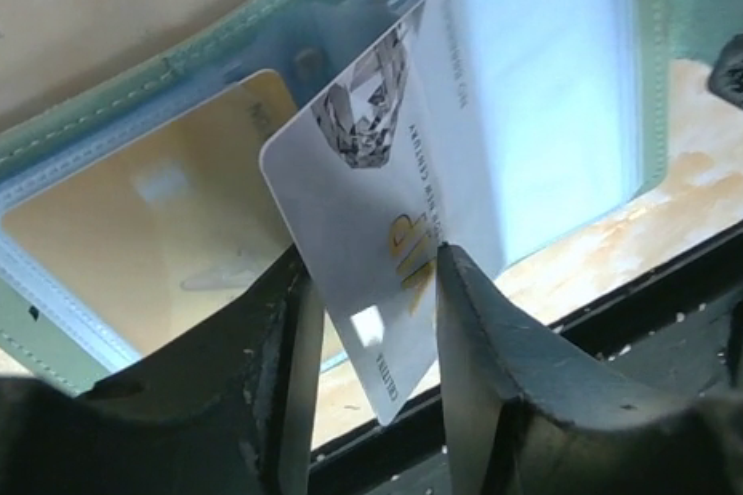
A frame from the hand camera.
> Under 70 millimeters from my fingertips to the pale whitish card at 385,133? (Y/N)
Y
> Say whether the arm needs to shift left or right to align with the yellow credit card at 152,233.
left
